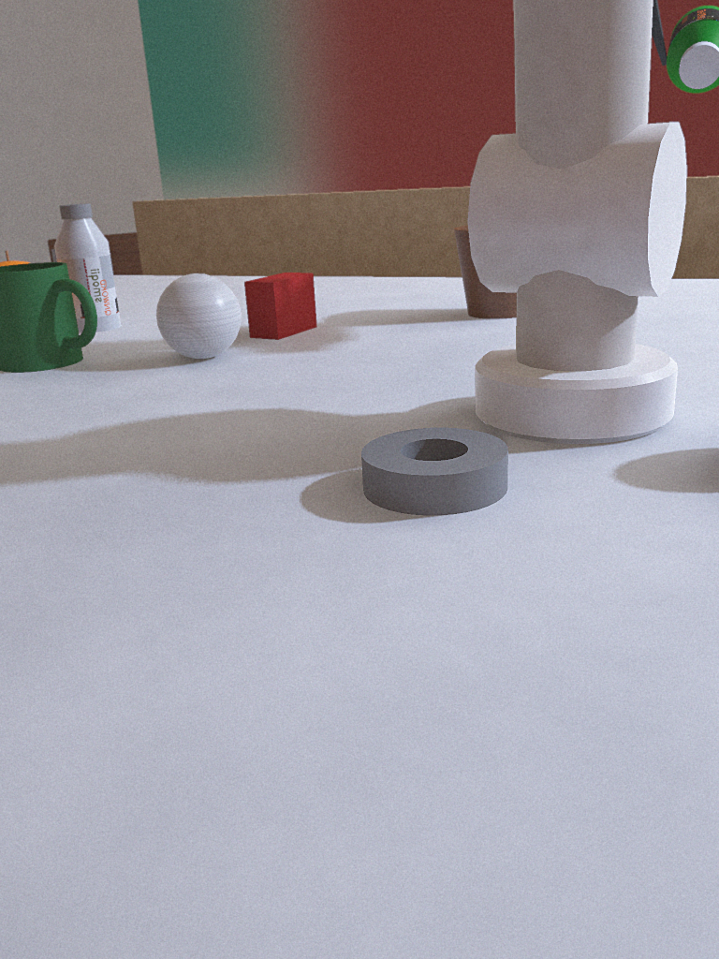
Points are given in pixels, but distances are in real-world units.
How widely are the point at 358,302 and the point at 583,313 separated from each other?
52.5cm

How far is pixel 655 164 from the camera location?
1.296ft

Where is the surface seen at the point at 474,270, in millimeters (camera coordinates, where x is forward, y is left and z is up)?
(789, -109, 198)

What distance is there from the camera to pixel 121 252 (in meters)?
2.739

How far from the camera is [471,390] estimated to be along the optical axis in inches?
22.05

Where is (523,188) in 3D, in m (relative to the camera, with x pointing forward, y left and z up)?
(0.426, -0.084, 0.149)

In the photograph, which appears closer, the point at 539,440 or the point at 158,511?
the point at 158,511

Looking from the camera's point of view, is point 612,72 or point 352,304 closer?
point 612,72

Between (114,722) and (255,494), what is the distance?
0.175 m

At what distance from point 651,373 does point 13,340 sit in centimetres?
50.3

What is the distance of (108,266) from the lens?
849mm

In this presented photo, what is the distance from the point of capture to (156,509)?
0.392 m

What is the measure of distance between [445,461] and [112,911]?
241 millimetres

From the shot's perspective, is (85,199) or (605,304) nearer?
(605,304)

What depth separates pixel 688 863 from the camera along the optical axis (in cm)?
18.2

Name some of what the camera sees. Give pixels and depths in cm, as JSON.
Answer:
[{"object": "mug", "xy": [42, 317], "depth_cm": 68.2}, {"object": "block", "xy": [281, 305], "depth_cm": 75.9}]

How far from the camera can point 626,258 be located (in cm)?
41.3

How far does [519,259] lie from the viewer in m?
0.442
